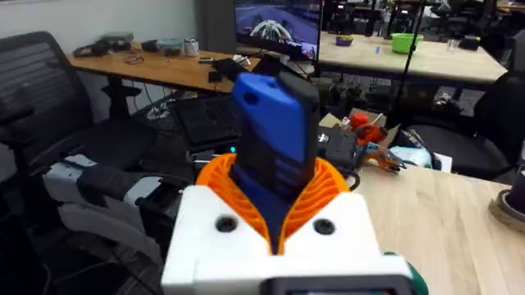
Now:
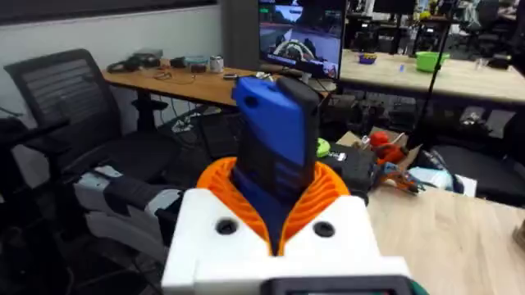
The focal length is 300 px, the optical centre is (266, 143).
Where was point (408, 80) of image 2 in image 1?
[384, 62]
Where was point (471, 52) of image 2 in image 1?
[441, 34]
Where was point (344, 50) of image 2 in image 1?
[321, 32]
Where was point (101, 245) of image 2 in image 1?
[77, 238]
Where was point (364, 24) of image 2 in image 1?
[340, 6]
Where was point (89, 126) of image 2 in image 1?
[57, 115]
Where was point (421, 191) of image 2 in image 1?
[402, 169]
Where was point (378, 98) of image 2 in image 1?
[355, 80]
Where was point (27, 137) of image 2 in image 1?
out of view
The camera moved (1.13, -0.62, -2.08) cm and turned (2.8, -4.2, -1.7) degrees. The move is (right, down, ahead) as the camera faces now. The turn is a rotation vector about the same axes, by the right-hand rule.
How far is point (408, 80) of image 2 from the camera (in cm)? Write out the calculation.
Match in image 1: (384, 62)
Lens distortion: small
Without the rotation = (384, 62) rotated by (-2.8, 4.2, 1.7) degrees = (411, 79)
Shift in x = 411 - 408 = 3 px, too small to triangulate
Depth ≈ 211.2 cm
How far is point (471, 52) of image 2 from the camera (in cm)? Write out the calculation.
Match in image 1: (441, 34)
Lens distortion: small
Without the rotation = (441, 34) rotated by (-2.8, 4.2, 1.7) degrees = (472, 51)
Shift in x = 472 - 471 = 1 px, too small to triangulate
Depth ≈ 514.5 cm
